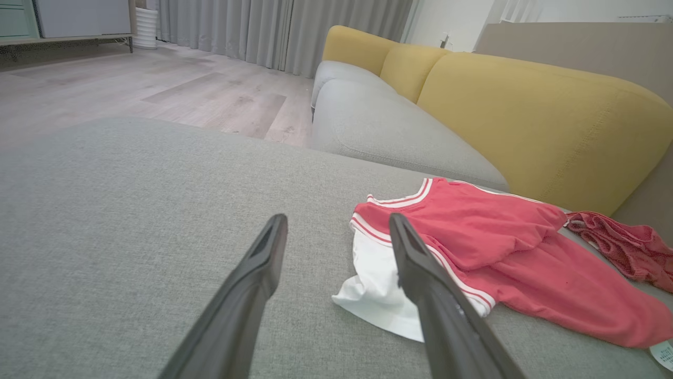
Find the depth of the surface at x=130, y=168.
That's 11.2 in.
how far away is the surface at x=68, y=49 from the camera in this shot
I'd estimate 76.5 in.
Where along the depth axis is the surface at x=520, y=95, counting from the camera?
The camera is 32.9 in from the surface at x=520, y=95.
